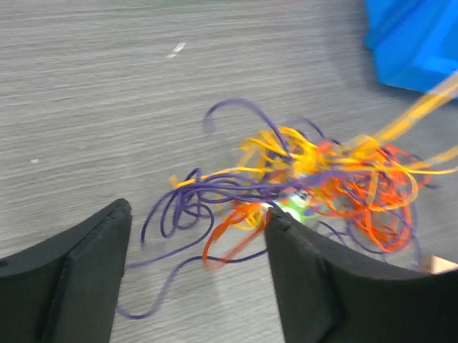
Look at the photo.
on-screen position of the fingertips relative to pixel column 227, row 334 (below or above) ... above
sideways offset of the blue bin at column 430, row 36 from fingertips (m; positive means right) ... 0.195
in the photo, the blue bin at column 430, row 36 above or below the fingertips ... above
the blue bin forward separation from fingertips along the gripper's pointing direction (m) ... 0.174
